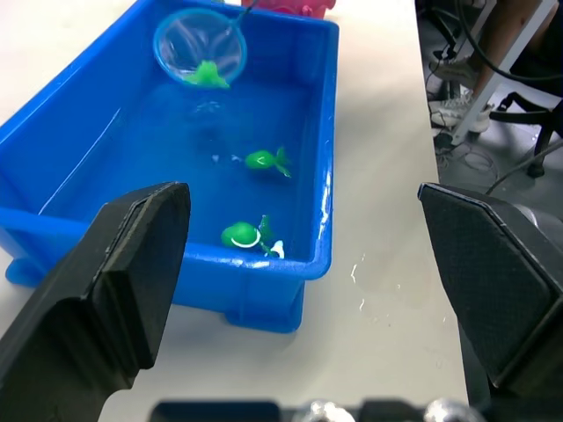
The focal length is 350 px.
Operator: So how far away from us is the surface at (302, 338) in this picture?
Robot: 202 mm.
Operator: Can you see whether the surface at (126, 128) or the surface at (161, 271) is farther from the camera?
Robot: The surface at (126, 128).
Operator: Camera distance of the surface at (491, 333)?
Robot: 68 mm.
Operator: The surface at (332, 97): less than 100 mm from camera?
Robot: No.
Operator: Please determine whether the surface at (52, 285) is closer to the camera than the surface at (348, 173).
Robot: Yes.
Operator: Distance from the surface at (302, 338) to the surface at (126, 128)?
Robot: 211 mm.
